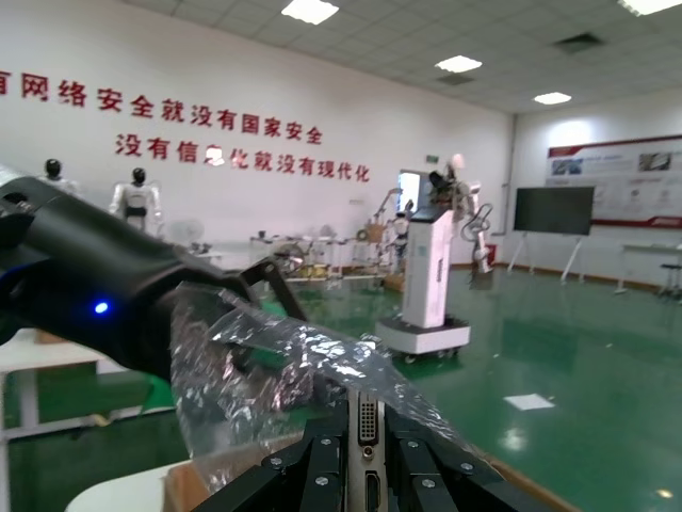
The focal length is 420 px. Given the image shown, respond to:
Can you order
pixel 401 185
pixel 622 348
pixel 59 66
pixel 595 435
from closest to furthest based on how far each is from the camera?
1. pixel 595 435
2. pixel 622 348
3. pixel 59 66
4. pixel 401 185

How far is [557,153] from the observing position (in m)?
7.28

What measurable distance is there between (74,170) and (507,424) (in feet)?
17.34

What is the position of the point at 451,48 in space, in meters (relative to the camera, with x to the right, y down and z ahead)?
(1.447, -2.808, 5.541)

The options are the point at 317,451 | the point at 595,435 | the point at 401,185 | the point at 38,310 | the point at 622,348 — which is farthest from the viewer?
the point at 401,185

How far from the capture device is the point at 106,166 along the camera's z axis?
5092mm

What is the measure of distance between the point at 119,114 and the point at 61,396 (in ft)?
13.40

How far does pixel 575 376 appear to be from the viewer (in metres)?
3.19

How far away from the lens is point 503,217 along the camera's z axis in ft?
26.20

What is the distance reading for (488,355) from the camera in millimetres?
3573

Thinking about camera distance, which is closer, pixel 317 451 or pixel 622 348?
pixel 317 451

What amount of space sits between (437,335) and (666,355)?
2.25 metres

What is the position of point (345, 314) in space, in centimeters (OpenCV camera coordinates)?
(3.0, 62.5, 470.4)

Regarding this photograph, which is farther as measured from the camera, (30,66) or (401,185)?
(401,185)

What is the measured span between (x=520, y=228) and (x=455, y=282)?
2.07 m

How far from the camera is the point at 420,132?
7136mm

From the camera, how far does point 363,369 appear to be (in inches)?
6.13

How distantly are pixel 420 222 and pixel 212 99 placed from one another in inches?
147.14

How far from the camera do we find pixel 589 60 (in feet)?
17.99

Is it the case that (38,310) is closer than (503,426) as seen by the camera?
Yes

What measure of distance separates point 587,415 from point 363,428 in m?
2.99

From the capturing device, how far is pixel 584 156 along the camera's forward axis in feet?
22.81

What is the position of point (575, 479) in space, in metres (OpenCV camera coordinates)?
(1.086, 1.030, 1.921)
